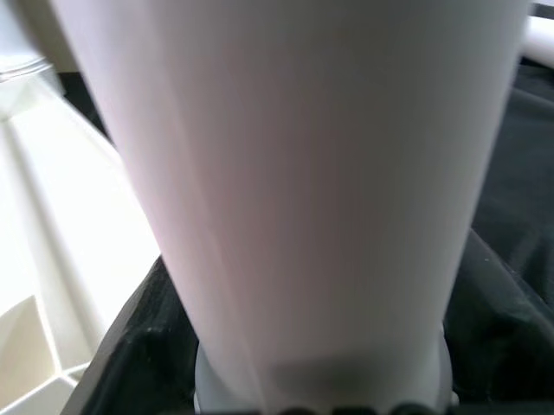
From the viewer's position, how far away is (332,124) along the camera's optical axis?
43 millimetres

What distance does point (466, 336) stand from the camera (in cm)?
6.3

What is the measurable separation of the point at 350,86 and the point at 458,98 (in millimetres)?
15

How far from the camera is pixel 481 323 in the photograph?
0.198 ft

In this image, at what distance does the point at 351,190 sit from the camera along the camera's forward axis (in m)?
0.047

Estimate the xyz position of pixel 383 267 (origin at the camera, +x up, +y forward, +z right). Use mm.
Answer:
(-10, 55, 17)

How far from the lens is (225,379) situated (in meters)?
0.062

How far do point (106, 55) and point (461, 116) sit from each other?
4.5cm

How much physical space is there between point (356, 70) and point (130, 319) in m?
0.055

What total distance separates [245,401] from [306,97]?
0.054 metres

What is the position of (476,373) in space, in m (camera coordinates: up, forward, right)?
(-0.030, 0.062, 0.036)

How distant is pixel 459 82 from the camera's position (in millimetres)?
43

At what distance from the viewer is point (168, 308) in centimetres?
6.3

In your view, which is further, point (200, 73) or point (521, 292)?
point (521, 292)

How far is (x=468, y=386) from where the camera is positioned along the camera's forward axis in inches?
2.48

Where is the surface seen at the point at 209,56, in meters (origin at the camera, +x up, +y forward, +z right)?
(0.016, 0.038, -0.007)

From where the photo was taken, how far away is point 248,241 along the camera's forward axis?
0.167ft
